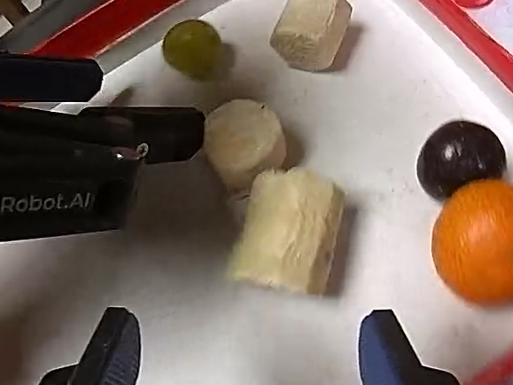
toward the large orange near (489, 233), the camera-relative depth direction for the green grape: closer
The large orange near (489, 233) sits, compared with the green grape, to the right in the photo.
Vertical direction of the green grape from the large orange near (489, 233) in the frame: up
